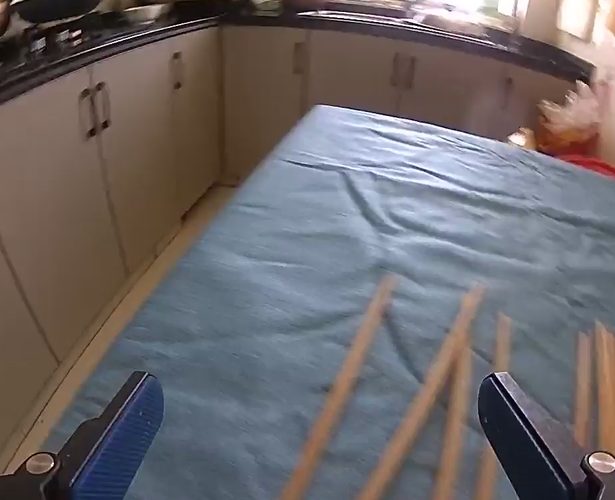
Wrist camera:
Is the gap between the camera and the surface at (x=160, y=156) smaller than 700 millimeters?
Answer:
No
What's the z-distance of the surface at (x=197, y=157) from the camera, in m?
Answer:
1.570 meters
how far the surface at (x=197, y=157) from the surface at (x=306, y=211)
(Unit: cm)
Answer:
134.6 centimeters
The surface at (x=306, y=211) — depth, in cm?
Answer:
34.2 centimeters
